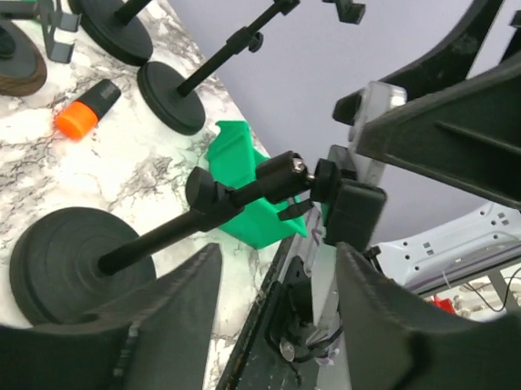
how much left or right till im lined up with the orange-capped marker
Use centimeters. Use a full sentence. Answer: The side offset from the fingertips to the orange-capped marker works out to 19.2 centimetres left.
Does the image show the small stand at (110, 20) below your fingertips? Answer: No.
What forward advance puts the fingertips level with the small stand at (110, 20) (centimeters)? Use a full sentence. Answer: Only counting the approach direction, the small stand at (110, 20) is forward of the fingertip plane by 38.2 centimetres.
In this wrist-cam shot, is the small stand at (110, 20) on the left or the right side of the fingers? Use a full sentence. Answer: To line up with the small stand at (110, 20), the gripper must shift left.
